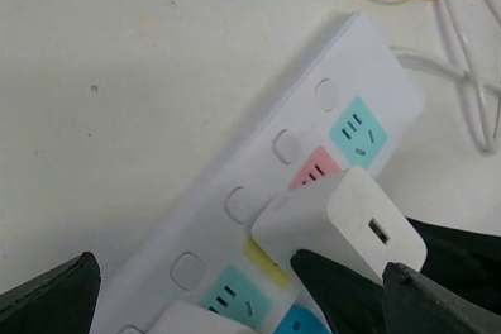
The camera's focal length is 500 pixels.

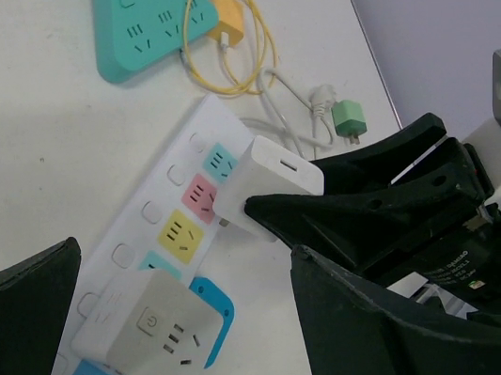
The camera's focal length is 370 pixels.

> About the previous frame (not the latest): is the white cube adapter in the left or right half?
right
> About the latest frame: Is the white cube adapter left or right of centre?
left
